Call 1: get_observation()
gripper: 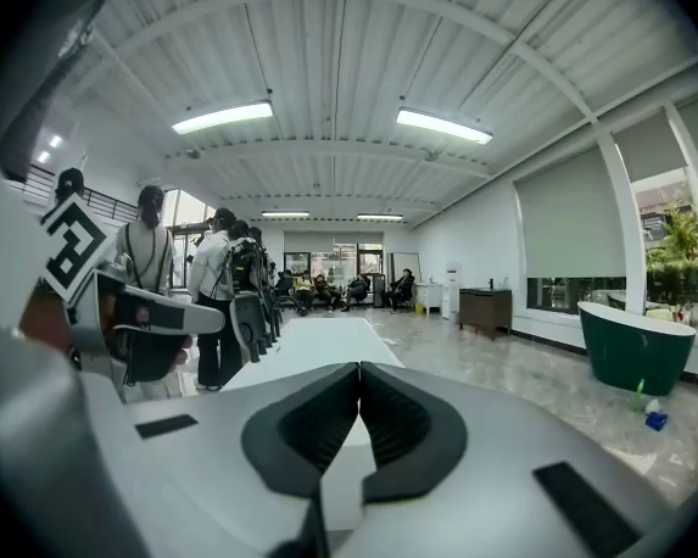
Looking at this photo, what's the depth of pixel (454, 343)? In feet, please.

8.0 feet

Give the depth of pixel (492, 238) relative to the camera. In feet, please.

9.4 feet

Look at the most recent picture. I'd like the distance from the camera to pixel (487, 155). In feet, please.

7.1 feet

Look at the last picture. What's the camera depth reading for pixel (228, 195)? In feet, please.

12.4 feet

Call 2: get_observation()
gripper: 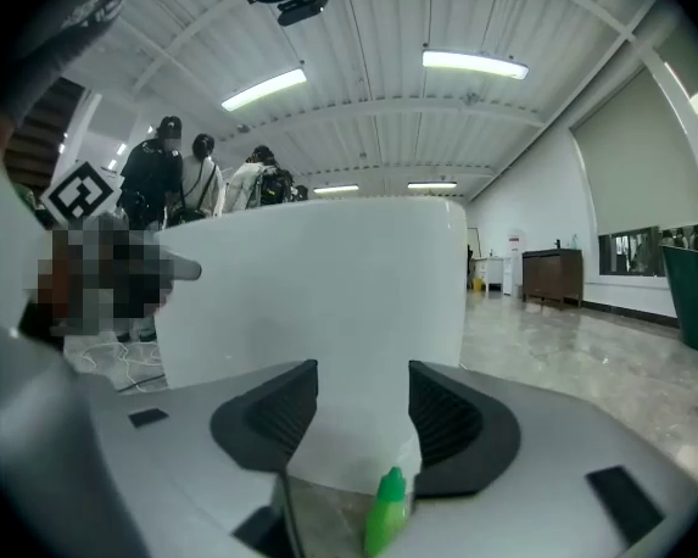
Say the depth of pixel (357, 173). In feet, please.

13.7 feet

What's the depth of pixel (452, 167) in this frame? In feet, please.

11.5 feet

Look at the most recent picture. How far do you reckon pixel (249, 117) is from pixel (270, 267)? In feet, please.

11.8 feet

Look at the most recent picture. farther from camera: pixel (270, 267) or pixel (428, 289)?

Pixel (270, 267)

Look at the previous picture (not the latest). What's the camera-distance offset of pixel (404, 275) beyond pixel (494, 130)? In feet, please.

11.3 feet

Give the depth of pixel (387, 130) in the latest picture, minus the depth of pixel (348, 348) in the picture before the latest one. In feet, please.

5.2 feet

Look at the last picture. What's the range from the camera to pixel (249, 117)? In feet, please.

7.3 feet

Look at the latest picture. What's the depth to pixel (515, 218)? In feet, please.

9.5 feet

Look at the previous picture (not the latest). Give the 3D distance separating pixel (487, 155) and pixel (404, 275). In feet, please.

11.5 feet

